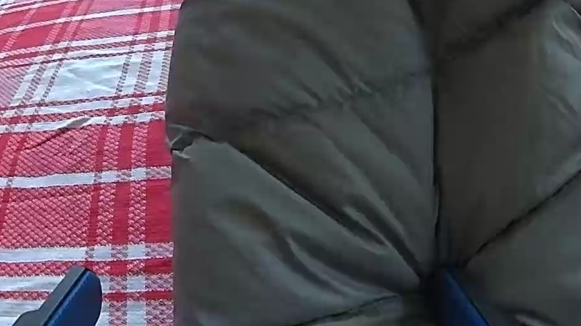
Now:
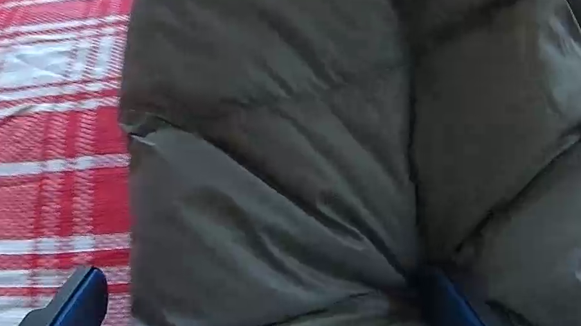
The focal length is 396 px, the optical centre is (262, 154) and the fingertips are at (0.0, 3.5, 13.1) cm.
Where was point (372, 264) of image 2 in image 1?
[393, 268]
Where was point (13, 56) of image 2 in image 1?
[66, 70]
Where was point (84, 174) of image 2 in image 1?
[137, 185]
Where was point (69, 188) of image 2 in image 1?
[122, 198]
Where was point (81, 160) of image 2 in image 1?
[134, 172]
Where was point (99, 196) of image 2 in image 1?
[151, 206]
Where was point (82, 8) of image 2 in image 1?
[132, 23]
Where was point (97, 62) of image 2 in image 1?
[149, 76]
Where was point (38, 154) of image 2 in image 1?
[92, 165]
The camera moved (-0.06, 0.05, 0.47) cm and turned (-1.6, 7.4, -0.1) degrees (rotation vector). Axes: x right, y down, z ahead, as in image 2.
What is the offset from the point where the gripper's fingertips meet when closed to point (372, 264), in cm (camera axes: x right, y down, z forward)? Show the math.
In image 1: (393, 268)
Lens distortion: too large to triangulate
Estimated depth ≈ 9.5 cm
Right of the camera ≈ 2.8 cm
Down from the camera ≈ 2.8 cm
Offset = (right, down, depth) - fingertips = (2.8, 2.8, 9.5) - (0.0, 3.5, 13.1) = (2.8, -0.7, -3.6) cm
Is that point where the fingertips would close? maybe
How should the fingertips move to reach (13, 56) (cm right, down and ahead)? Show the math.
In image 1: (66, 70)
Lens distortion: too large to triangulate
Estimated depth ≈ 20.0 cm
Right of the camera ≈ -15.1 cm
Down from the camera ≈ -6.0 cm
Offset = (right, down, depth) - fingertips = (-15.1, -6.0, 20.0) - (0.0, 3.5, 13.1) = (-15.1, -9.5, 6.9) cm
Is that point where the fingertips would close? no
